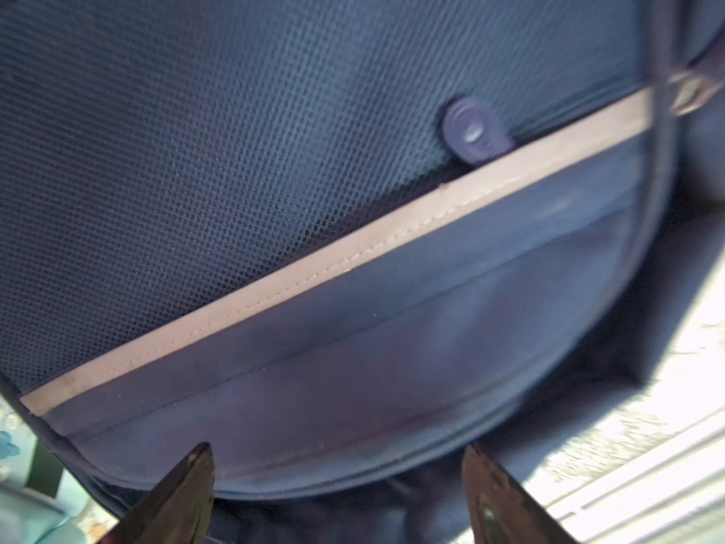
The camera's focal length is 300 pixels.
**Question:** Ranking the surface at [29, 351] and the surface at [490, 92] by distance from the camera, which comes out farther? Answer in a sentence.
**Answer:** The surface at [29, 351] is further away.

**Question:** the depth at the surface at [130, 217]? Answer in a sentence.
**Answer:** I'd say 0.091 m.

**Question:** Please tell me whether the surface at [25, 503] or the surface at [26, 21] is farther from the camera. Answer in a sentence.
**Answer:** The surface at [25, 503], it's more distant.

**Question:** Estimate depth: the surface at [362, 112]. Answer in a sentence.
**Answer:** It's roughly 0.078 m from the lens.

**Question:** At what distance from the camera does the surface at [157, 202] appear? Answer in a sentence.
**Answer:** The camera is 0.090 m from the surface at [157, 202].

